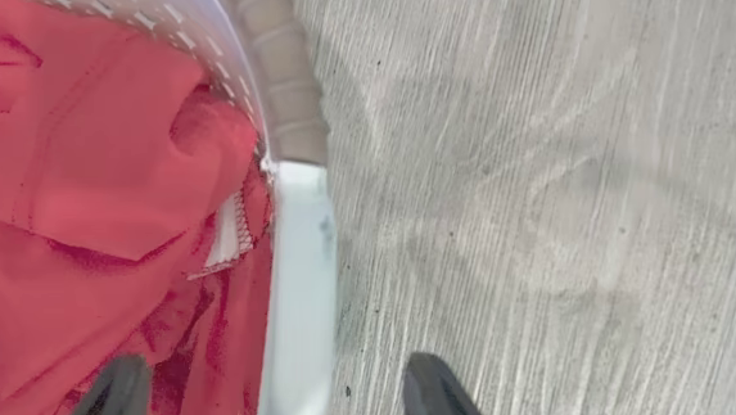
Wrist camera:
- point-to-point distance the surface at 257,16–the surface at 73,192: 8.8 cm
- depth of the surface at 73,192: 17.2 cm
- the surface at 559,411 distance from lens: 28.2 cm
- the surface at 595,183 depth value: 28.4 cm
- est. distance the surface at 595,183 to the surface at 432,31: 9.3 cm
